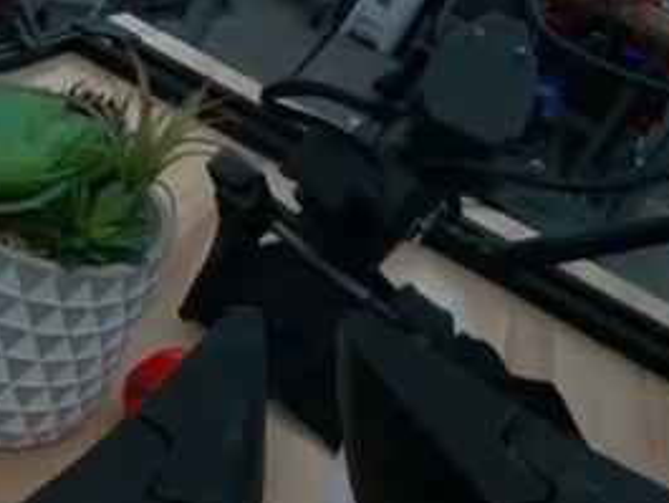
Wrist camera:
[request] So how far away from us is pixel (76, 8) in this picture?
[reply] It's 311.3 centimetres away.
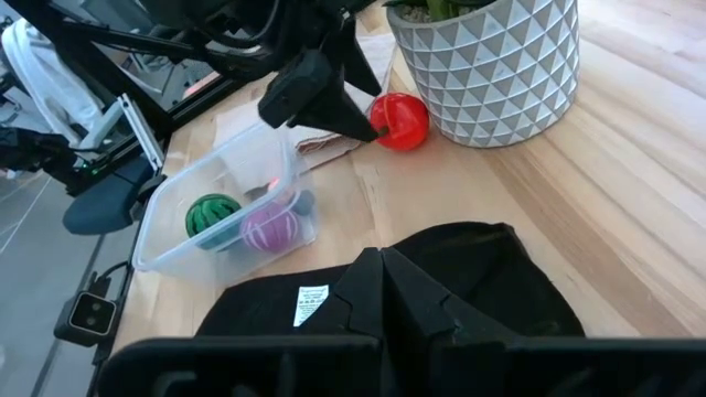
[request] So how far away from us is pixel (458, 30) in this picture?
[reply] It's 23.3 centimetres away.
